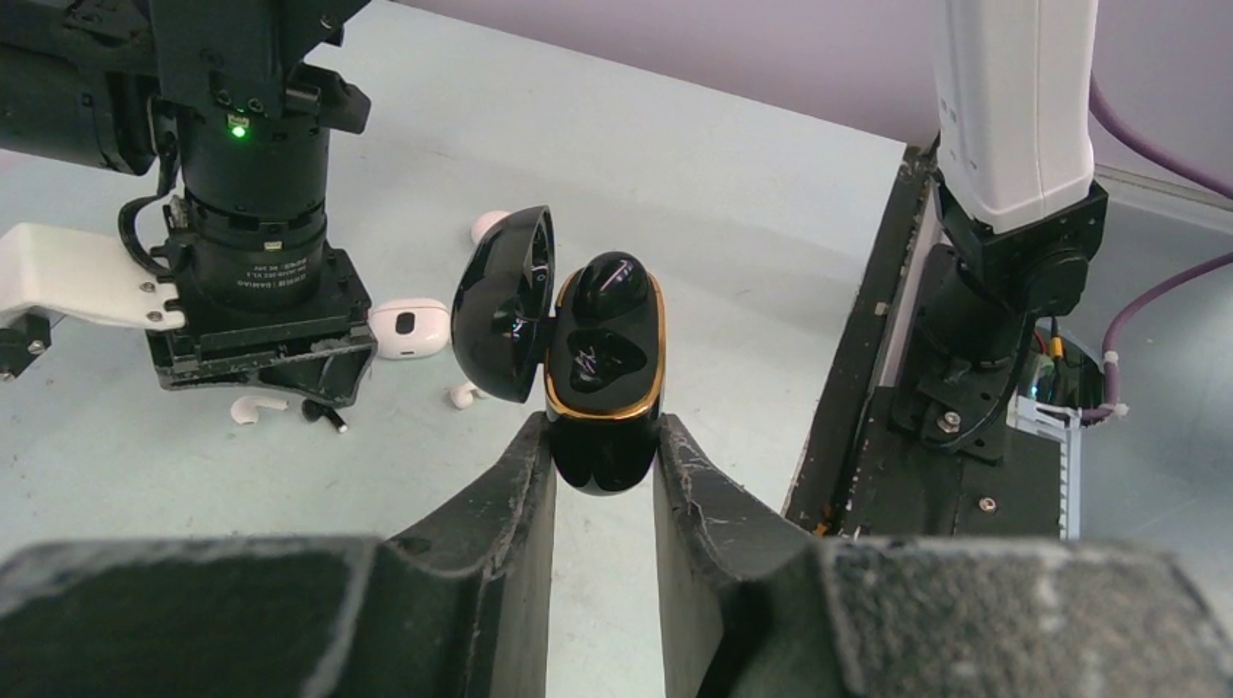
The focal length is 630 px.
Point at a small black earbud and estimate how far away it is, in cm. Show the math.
Pixel: (614, 282)
Endpoints: (573, 304), (644, 268)
Apparent size = √((644 - 573)² + (304 - 268)²) = 80 px
Real size ≈ 1.7 cm
Depth = focal length × real size / apparent size = 630 × 1.7 / 80 = 13.4 cm
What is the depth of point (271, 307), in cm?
29.6
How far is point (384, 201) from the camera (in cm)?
53.3
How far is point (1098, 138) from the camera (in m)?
0.599
